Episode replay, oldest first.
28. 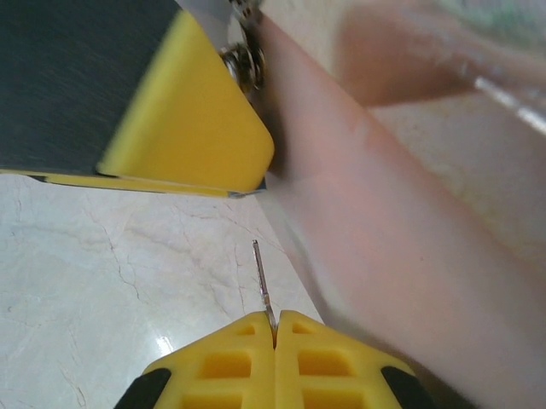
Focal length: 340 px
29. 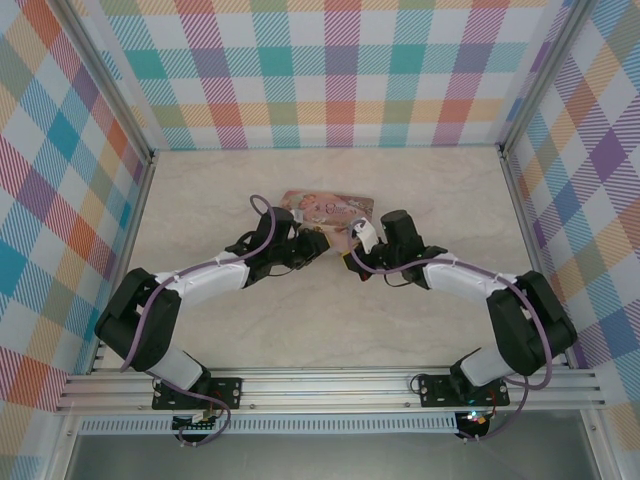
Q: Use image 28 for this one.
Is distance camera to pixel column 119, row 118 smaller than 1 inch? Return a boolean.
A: False
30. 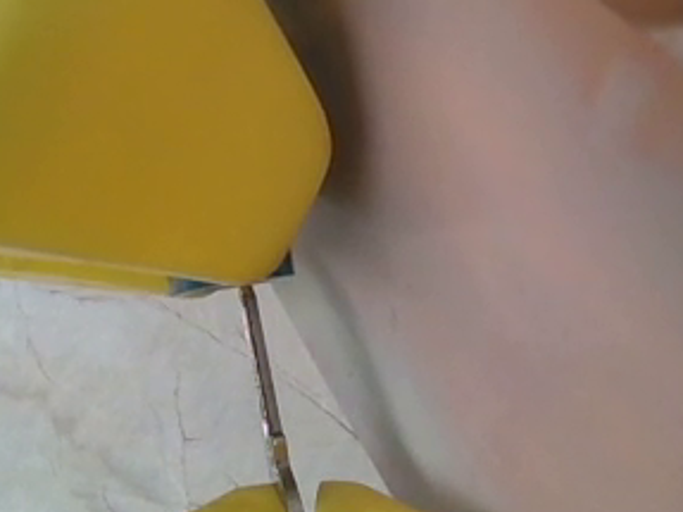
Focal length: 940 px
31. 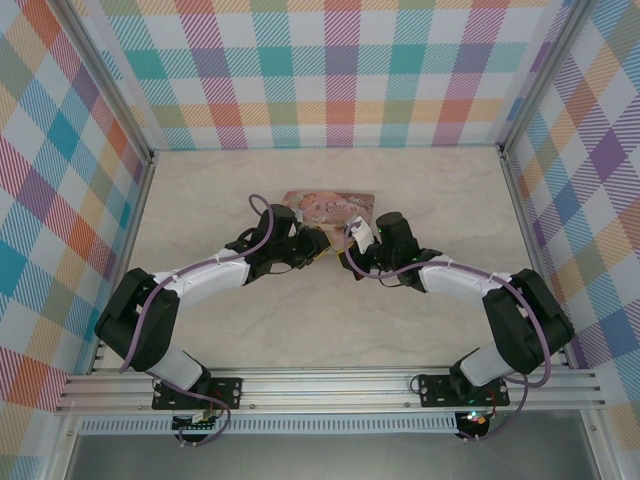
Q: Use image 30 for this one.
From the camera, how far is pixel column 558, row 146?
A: 2.5 inches.
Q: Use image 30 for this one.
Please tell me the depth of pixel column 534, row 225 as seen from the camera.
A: 2.7 inches.
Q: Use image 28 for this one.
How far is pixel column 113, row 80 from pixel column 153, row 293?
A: 7.6 inches.
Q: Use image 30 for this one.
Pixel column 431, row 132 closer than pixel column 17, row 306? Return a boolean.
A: True
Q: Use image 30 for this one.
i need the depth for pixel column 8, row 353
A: 9.2 inches.
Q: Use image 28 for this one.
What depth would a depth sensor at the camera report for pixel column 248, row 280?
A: 8.3 inches.
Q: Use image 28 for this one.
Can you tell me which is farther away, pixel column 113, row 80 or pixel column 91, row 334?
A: Pixel column 91, row 334.
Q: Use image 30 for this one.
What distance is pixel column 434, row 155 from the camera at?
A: 3.1 inches.
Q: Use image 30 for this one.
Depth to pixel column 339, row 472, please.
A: 8.0 inches.
